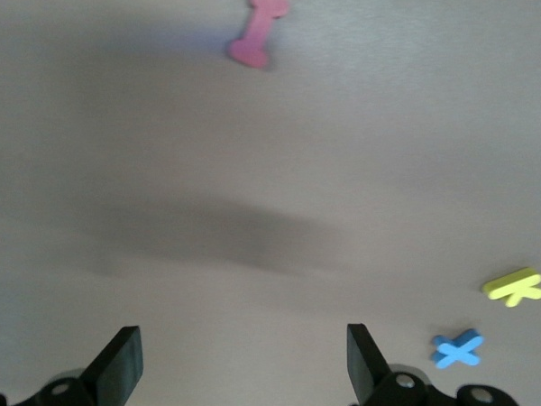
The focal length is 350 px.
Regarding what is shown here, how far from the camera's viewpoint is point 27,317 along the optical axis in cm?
21.7

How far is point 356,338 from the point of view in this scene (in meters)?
0.133

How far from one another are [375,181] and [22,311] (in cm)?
22.9

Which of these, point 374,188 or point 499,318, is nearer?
point 374,188

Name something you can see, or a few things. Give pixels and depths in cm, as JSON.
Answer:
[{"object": "yellow letter", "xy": [514, 287], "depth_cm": 22.4}, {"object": "blue X-shaped letter", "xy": [457, 348], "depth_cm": 24.4}]

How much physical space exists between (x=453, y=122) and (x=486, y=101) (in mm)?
18

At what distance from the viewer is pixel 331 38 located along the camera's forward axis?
6.40 inches

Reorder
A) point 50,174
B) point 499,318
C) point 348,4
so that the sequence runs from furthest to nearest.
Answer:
1. point 499,318
2. point 50,174
3. point 348,4

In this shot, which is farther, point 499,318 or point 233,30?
point 499,318

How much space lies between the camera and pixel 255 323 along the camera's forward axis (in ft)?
0.762

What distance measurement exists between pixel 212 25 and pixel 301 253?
0.432ft

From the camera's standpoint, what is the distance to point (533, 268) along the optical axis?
0.228m

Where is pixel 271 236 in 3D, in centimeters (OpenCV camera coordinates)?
(0.1, 2.0, 20.5)

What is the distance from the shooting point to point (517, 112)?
18.2cm

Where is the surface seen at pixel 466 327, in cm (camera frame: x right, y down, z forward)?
(13.9, 8.9, 24.7)

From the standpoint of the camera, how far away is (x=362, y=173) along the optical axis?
19.2 centimetres

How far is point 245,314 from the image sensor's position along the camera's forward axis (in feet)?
0.749

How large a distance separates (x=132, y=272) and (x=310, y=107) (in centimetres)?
14.1
